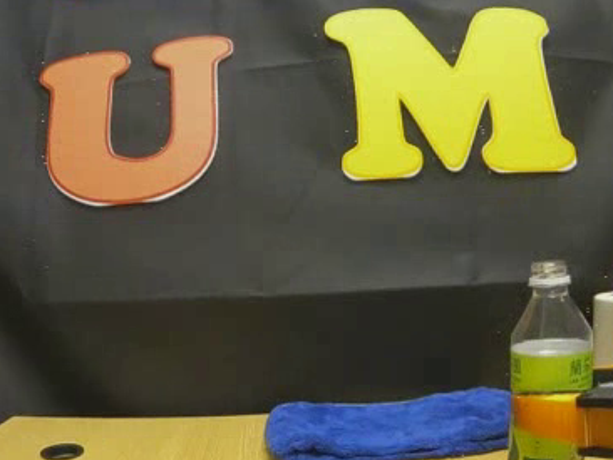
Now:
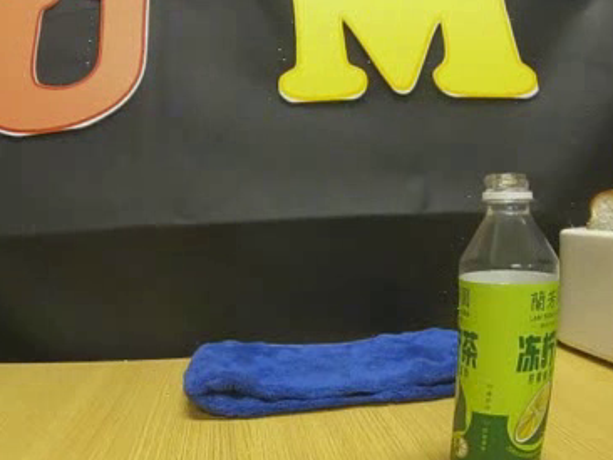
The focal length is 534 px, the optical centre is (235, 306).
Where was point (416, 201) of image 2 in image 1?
[467, 273]
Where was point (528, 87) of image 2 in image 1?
[567, 161]
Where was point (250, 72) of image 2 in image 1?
[315, 149]
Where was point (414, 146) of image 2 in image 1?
[465, 220]
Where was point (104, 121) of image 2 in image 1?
[181, 194]
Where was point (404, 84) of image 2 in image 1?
[456, 161]
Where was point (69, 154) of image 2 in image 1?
[148, 225]
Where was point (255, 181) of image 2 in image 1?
[323, 254]
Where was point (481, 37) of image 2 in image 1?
[526, 113]
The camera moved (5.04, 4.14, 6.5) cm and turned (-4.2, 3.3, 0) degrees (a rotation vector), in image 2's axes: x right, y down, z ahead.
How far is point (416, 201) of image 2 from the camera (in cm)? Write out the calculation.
Match in image 1: (467, 273)
Lens distortion: too large to triangulate
Depth: about 59.1 cm
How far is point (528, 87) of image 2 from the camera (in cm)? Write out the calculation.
Match in image 1: (567, 161)
Lens distortion: too large to triangulate
Depth: about 54.7 cm
